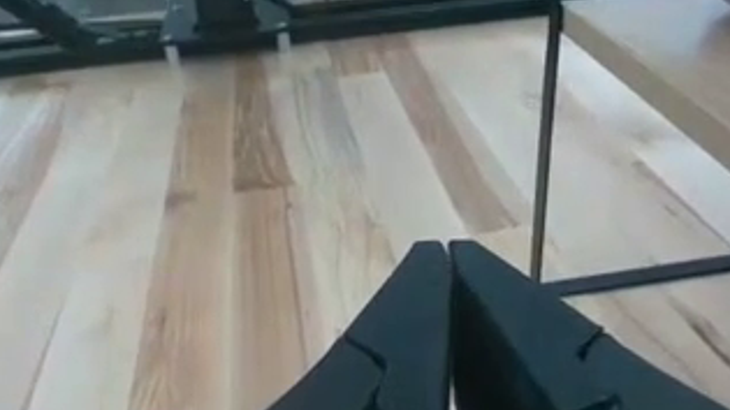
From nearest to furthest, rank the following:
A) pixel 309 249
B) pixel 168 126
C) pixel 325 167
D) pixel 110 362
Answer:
pixel 110 362 → pixel 309 249 → pixel 325 167 → pixel 168 126

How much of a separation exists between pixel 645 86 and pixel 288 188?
0.287 meters

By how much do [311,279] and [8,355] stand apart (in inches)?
5.91

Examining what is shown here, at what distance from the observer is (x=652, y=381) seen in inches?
2.60

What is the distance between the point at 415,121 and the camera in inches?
22.08

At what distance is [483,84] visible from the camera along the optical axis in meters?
0.615

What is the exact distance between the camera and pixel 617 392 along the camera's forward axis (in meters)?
0.064

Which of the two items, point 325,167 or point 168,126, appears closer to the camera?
point 325,167

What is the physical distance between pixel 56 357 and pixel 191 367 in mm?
68

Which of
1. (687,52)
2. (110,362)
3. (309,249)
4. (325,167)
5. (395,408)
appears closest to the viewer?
(395,408)

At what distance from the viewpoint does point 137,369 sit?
35.1 centimetres

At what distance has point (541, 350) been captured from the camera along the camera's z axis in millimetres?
72

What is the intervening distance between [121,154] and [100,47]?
22.4 cm

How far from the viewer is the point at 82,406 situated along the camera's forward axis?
33.4cm

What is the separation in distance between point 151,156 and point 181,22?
0.248 meters

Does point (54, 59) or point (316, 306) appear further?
point (54, 59)

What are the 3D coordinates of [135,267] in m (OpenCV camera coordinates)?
(-0.127, 0.034, 0.423)

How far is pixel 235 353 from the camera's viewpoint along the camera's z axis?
0.357 metres

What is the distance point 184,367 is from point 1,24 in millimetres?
518

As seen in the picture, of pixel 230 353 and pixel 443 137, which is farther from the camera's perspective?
pixel 443 137

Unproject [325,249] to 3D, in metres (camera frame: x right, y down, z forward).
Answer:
(-0.022, 0.024, 0.426)

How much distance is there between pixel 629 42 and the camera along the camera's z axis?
25.4cm

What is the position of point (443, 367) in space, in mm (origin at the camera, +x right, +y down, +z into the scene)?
(7, 15, 71)
